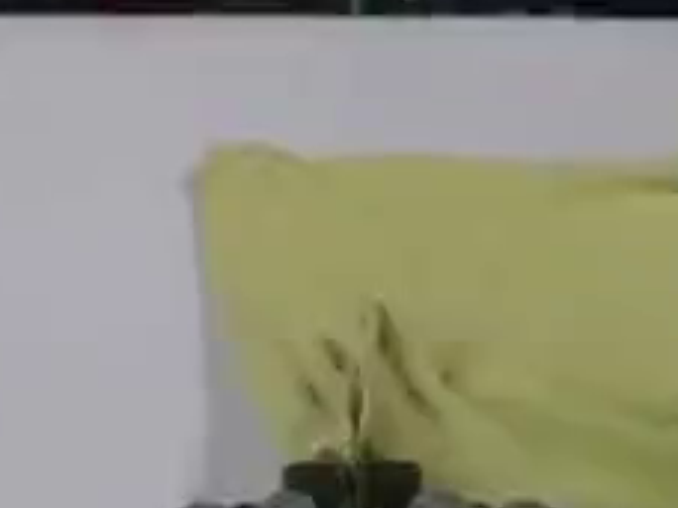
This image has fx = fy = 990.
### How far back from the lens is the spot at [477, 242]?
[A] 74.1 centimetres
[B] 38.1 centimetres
B

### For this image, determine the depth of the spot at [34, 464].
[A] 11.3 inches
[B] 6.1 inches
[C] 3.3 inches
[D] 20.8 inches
A

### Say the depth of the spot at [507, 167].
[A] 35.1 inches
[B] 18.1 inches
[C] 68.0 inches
B

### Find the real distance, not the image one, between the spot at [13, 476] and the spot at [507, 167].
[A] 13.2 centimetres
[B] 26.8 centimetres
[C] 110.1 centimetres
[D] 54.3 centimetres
B

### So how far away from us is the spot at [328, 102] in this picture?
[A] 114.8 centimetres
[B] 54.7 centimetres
B

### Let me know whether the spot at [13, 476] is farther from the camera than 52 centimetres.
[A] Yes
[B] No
B

